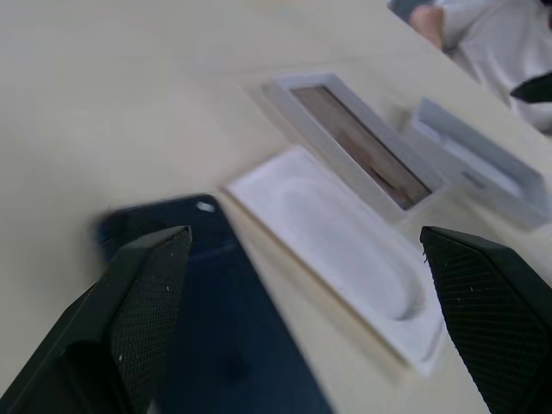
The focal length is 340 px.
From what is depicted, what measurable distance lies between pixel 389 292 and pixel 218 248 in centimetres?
12.4

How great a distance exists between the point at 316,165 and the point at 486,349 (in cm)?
23.2

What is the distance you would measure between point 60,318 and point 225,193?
179 millimetres

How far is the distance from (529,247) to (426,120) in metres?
0.180

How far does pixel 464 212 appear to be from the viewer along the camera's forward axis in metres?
0.337

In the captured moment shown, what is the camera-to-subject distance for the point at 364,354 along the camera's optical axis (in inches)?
8.00

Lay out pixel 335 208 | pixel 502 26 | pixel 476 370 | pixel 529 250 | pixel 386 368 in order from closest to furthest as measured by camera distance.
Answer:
pixel 476 370 → pixel 386 368 → pixel 335 208 → pixel 529 250 → pixel 502 26

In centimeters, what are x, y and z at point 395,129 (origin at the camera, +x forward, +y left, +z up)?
(38.3, -13.5, 9.1)

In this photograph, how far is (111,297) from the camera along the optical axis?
63 millimetres

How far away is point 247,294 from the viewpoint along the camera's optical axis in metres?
0.197

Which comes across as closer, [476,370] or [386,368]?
[476,370]

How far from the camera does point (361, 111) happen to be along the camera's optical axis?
37.6 centimetres

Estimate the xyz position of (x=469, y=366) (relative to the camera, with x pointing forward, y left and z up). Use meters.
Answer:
(0.079, -0.045, -0.036)

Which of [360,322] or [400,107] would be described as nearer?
[360,322]

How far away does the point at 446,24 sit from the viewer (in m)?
0.862

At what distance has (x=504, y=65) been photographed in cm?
83.8

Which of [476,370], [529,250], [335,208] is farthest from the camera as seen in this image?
[529,250]

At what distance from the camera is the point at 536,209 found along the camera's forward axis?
352 mm

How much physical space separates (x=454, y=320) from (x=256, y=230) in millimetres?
156

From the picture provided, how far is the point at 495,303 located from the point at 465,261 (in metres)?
0.013

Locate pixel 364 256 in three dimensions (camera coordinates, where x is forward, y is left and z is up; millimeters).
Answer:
(250, -65, -34)

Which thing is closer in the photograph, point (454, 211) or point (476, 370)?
point (476, 370)

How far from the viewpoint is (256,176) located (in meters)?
0.259
